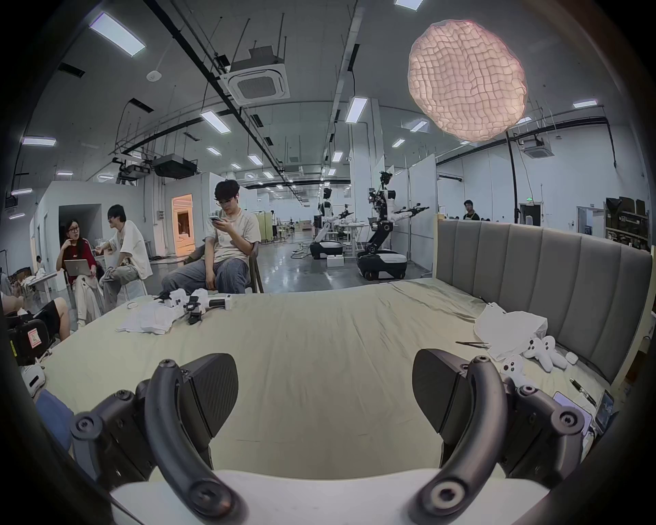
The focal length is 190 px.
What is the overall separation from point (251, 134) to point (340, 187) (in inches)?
158.15

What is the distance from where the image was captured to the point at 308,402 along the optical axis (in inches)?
13.38

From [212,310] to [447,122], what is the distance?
1768 millimetres

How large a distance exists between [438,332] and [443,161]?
9.032m

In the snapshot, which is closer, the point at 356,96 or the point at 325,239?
the point at 356,96

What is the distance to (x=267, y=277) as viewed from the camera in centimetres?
319.3

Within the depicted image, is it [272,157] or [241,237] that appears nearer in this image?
[241,237]

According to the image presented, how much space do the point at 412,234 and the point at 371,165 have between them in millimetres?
3498

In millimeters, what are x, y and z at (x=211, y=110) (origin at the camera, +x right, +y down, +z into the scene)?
(-2463, -3207, 2758)

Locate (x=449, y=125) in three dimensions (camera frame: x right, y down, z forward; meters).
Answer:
(0.807, -0.920, 0.914)

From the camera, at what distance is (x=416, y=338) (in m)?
0.534

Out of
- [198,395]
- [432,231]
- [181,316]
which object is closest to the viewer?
[198,395]

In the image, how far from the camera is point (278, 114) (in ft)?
17.568

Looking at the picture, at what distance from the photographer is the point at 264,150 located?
604.8cm

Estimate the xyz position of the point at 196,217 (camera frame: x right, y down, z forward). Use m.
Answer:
(-4.897, -1.691, 6.021)

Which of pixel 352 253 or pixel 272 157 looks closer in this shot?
pixel 352 253

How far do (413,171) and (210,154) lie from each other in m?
7.173

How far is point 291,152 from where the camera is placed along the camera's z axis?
7.283m

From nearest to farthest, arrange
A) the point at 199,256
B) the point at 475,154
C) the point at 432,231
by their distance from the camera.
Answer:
the point at 199,256, the point at 432,231, the point at 475,154

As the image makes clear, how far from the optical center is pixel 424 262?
9.493 ft

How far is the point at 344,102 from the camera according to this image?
4.995m

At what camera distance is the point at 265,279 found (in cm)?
315.8

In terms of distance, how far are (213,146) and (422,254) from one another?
25.863 ft
